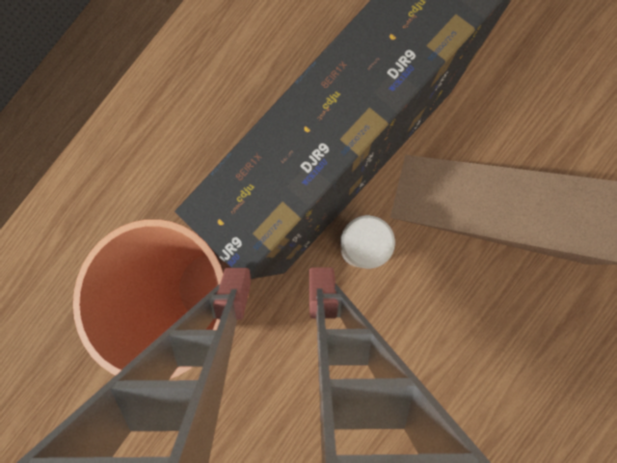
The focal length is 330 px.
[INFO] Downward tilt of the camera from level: 82°
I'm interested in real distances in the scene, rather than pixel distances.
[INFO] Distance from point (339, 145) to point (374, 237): 2.1 in
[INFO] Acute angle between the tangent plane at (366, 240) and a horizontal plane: 0°
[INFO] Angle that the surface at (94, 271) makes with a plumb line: 8°
